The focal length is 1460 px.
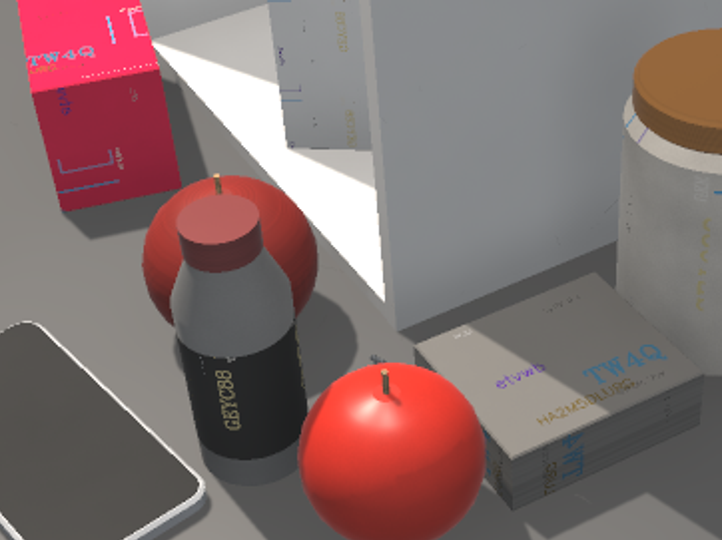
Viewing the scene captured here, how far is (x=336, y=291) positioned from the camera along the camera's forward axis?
0.67 meters

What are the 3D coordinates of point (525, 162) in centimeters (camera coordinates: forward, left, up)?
(63.0, -7.1, 4.7)

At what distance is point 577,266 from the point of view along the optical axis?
675 millimetres

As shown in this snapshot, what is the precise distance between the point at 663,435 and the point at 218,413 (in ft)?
0.58

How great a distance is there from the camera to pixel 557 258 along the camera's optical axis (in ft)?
2.21

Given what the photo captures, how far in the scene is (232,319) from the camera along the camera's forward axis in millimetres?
530

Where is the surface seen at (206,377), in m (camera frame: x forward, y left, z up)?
(0.549, 0.058, -0.040)

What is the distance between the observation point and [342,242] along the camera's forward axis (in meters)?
0.69

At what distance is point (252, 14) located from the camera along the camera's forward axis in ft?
2.85

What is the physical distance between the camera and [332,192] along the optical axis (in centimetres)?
72.0

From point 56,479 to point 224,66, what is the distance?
31.4cm

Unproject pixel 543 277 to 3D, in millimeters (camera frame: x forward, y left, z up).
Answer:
(670, -84, -4)

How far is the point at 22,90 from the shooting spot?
836mm

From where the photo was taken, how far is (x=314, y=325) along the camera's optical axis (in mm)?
656
